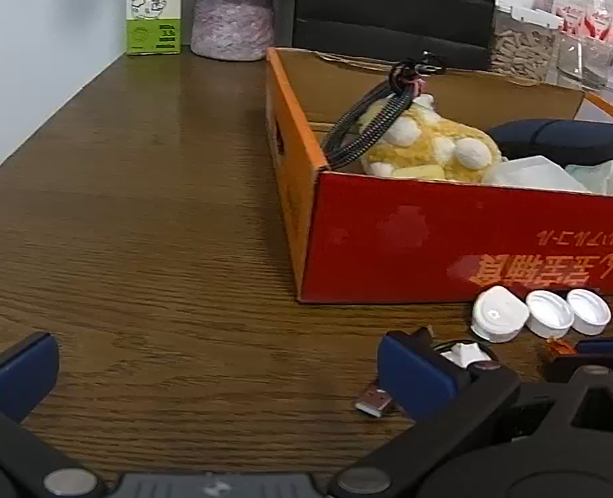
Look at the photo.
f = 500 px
which is nearer, point (561,354) or point (283,244)
=> point (561,354)
Is the brown wooden table seen at (121,233) nearer to the camera than point (317,39), or the other way round?
=> brown wooden table seen at (121,233)
Point (169,463) is how far from the camera (meters)? A rough figure will do. Leave out the unit.
=> 0.17
Let me know the depth of point (27,154). Give it in meters. A rough figure will do. Leave out the unit.
=> 0.34
What's the range from the camera to point (281,134) (meters)? A rough figure will do. Leave out the unit.
=> 0.30
How much distance separates the camera from point (145,468) (meters)? A rough figure will do. Leave out the unit.
=> 0.16
